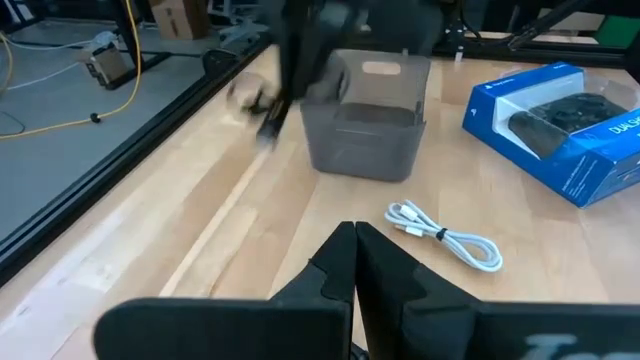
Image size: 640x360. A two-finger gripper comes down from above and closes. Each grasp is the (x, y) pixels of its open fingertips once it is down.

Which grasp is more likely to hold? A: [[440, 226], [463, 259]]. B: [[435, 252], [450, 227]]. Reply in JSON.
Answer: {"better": "B", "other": "finger_hits_object"}

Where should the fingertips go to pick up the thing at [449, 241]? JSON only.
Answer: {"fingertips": [[424, 254], [444, 221]]}

